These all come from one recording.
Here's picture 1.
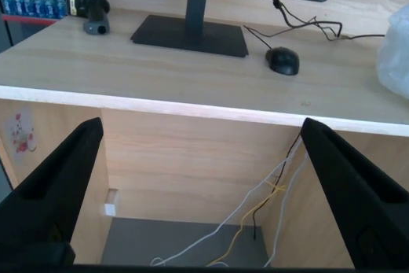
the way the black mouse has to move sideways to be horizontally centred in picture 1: left.
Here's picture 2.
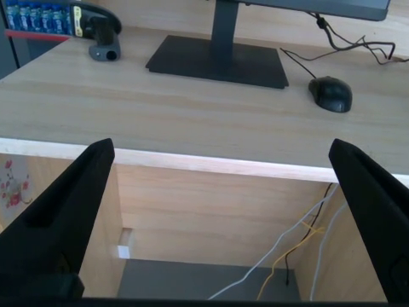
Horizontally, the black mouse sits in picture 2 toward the right.
